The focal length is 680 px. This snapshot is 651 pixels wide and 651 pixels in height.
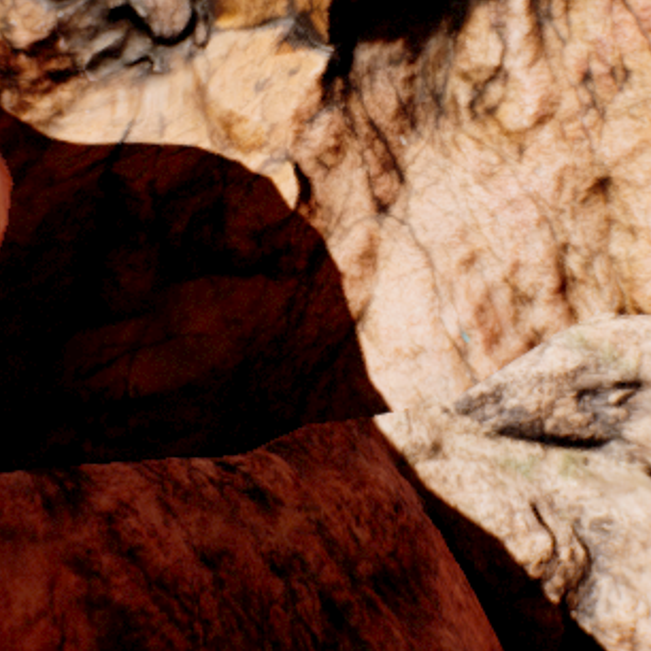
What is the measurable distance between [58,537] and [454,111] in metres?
10.7

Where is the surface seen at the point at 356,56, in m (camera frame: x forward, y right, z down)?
(12.59, 0.60, -5.27)

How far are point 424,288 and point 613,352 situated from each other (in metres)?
3.12

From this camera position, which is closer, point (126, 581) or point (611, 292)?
point (126, 581)

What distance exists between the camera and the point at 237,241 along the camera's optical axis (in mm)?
11212

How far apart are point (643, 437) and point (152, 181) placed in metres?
8.90

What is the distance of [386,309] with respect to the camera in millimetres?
11158

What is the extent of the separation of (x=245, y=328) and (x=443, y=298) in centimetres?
331

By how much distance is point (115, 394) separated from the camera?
1023 centimetres

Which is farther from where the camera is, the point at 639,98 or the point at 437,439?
the point at 639,98

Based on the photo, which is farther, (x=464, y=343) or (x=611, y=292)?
(x=611, y=292)

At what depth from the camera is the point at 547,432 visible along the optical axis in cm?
991

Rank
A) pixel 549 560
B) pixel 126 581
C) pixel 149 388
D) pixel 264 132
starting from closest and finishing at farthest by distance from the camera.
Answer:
pixel 126 581 < pixel 549 560 < pixel 149 388 < pixel 264 132

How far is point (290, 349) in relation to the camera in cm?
1068

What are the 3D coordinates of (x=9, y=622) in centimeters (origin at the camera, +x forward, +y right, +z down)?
(542, -233, 213)

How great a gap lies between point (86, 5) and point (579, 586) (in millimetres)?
14008

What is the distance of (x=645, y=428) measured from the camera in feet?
31.5

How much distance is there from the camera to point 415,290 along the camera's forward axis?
447 inches

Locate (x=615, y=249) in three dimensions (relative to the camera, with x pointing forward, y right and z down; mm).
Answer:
(12733, 5474, -1490)

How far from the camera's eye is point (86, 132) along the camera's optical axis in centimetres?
1301

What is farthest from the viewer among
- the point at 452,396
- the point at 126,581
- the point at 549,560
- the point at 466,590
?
the point at 452,396

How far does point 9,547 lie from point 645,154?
12031 mm

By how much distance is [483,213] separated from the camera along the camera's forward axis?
478 inches
